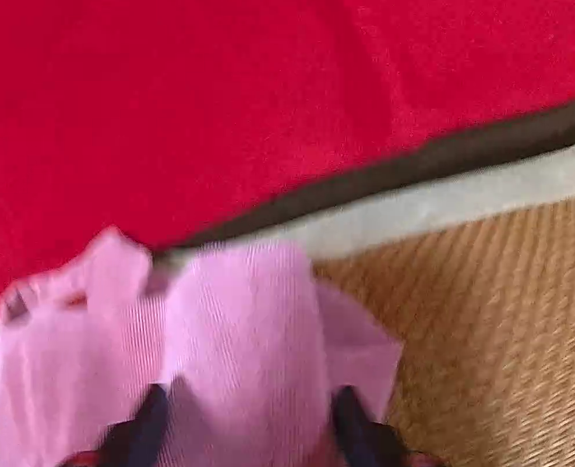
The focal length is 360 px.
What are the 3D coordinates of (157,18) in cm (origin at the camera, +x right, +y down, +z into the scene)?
(-7.5, -14.0, 18.7)

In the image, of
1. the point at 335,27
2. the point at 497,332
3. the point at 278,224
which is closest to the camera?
the point at 497,332

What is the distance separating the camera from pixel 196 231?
23.4 cm

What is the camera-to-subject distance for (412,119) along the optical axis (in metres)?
0.193

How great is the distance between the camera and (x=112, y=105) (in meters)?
0.210

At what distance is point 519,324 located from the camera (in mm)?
132

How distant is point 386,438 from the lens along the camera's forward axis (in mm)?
80

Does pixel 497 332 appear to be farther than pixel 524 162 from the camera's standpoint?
No

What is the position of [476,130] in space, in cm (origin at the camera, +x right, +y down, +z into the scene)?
(11.4, -6.5, 19.0)

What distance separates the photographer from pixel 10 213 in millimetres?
248

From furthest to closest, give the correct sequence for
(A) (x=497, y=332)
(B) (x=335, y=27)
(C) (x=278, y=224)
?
(C) (x=278, y=224)
(B) (x=335, y=27)
(A) (x=497, y=332)

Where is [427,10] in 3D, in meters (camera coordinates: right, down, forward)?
(0.083, -0.131, 0.166)

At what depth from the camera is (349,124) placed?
0.199 metres

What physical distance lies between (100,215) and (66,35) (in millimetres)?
142

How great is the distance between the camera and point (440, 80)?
0.180m

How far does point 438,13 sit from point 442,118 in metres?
0.065

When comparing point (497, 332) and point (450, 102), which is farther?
point (450, 102)

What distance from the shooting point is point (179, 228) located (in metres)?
0.234

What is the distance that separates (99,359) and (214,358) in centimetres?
7.7

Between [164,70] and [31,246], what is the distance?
0.190m

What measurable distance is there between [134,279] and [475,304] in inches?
7.17

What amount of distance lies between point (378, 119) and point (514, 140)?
90 mm
